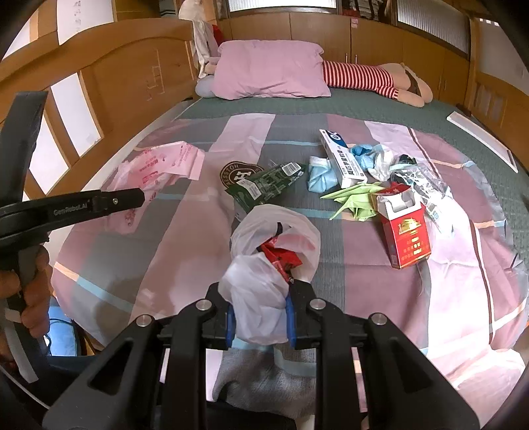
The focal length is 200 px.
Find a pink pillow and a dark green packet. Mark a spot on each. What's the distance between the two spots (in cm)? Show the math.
Pink pillow: at (250, 67), depth ≈ 69.7 cm
Dark green packet: at (254, 190), depth ≈ 27.1 cm
Offset in the image plane ≈ 58.7 cm
Depth offset = 69.7 − 27.1 = 42.6 cm
Total distance = √(offset in the image plane² + depth offset²) = √(58.7² + 42.6²) = 72.5 cm
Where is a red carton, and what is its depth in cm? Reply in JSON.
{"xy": [399, 206], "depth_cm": 20.9}
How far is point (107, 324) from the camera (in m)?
0.185
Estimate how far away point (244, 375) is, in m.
0.152
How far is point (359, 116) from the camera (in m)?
0.545
